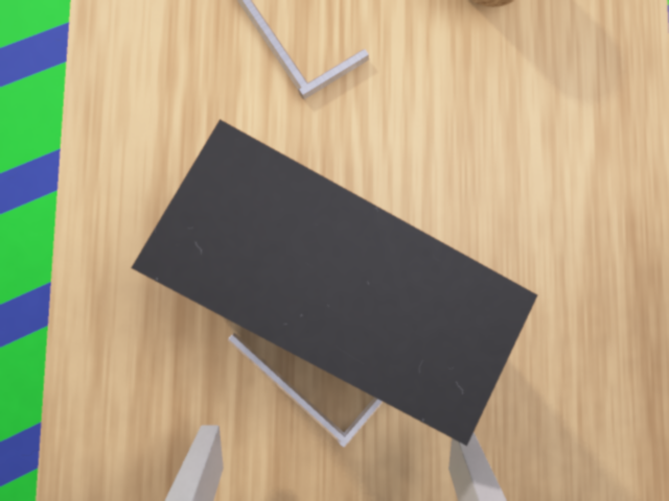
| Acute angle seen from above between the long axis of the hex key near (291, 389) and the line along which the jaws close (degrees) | 42 |
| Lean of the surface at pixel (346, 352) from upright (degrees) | 90 |
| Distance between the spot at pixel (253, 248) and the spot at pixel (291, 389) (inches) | 3.1 |
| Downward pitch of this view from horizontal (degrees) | 82 |
